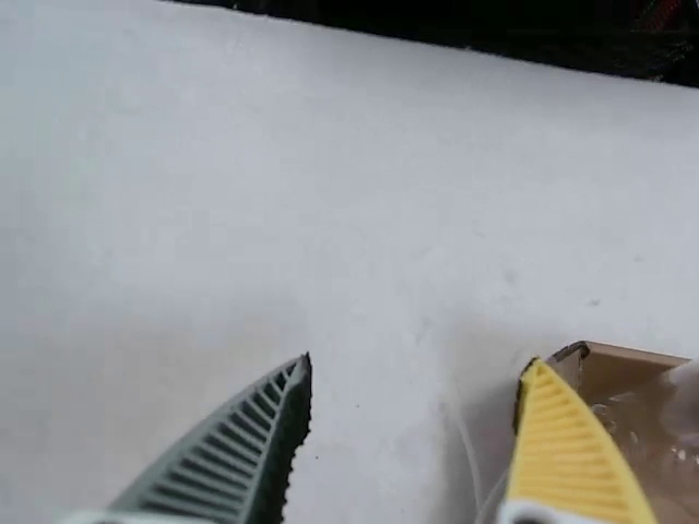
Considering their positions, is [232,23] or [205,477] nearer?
[205,477]

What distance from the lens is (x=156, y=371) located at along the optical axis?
189 mm

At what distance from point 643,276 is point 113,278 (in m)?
0.231

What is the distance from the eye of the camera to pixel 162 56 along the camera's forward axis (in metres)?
0.234

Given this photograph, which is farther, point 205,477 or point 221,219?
point 221,219

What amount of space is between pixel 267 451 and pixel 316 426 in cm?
10.2

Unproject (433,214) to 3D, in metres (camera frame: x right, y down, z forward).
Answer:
(0.043, -0.019, 0.225)

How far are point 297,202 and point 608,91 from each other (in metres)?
0.180

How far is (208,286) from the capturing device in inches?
7.93

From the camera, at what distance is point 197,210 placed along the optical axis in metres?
0.211

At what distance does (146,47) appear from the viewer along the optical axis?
23.5cm

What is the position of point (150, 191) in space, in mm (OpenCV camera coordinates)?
(-80, -28, 211)

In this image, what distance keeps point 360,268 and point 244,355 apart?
0.198ft

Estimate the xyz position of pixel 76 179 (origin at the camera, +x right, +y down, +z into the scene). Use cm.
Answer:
(-10.9, -3.2, 20.9)

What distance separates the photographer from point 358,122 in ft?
0.776

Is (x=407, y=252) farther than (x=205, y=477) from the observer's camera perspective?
Yes

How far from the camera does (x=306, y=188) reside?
221 millimetres

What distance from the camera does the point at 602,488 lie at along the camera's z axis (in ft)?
0.268

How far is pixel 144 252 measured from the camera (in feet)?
0.665

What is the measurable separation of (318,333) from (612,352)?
0.104 meters
